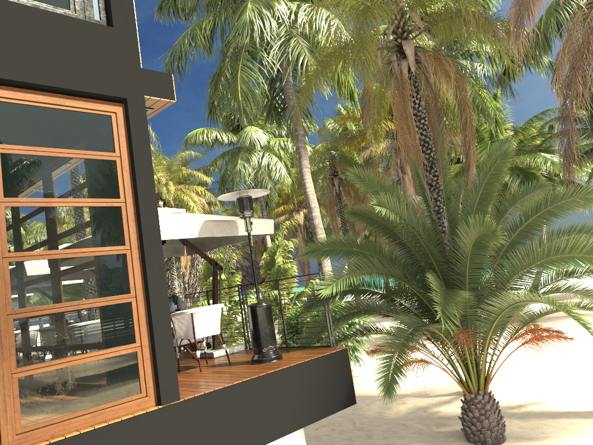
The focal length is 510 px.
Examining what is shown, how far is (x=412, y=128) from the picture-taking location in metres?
9.89

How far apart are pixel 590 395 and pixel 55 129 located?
366 inches

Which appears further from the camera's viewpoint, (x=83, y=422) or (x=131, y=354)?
(x=131, y=354)

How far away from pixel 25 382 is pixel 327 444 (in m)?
5.76

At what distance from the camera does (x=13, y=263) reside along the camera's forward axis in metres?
4.11

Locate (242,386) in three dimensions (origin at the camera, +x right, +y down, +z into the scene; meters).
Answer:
(-0.56, 1.81, 5.33)

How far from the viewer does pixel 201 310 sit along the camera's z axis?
645 cm

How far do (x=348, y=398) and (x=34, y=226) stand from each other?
418cm

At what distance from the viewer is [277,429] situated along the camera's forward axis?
18.1 feet

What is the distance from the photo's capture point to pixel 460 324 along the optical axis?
7.44 m

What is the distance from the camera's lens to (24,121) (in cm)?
439

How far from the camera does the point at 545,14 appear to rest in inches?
691

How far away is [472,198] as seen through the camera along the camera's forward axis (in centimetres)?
755

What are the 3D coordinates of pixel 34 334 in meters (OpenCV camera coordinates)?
(-2.10, 0.98, 4.12)

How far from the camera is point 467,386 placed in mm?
7842

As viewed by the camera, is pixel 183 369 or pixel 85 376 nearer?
pixel 85 376

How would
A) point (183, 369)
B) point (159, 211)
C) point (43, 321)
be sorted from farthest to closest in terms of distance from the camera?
point (159, 211) > point (183, 369) > point (43, 321)

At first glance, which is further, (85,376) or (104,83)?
(104,83)

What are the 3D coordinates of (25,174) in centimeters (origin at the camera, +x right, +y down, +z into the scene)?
(-228, -32, 431)

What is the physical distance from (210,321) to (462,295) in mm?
3157

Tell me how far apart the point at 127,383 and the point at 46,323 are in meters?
0.90

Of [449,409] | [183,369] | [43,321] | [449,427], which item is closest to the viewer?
[43,321]

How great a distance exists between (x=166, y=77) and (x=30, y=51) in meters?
1.34
